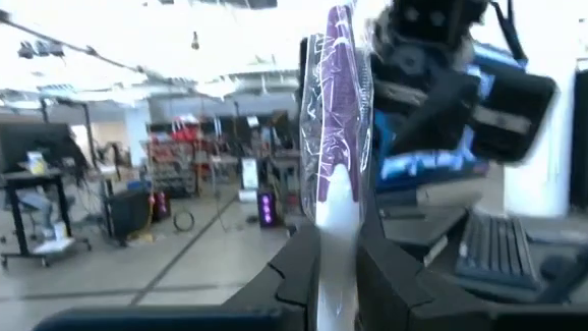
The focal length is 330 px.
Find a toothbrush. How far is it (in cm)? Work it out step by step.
Location: (337, 198)
Opposite edges: (317, 183), (357, 183)
Size in the image = 357 - 317 = 40 px
Actual size ~ 1.3 cm
Distance = focal length * actual size / size in the image = 330 * 1.3 / 40 = 10.7 cm
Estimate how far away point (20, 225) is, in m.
3.36
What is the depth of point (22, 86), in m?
4.51
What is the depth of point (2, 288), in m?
2.86
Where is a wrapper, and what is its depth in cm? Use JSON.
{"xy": [337, 94], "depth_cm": 10.7}
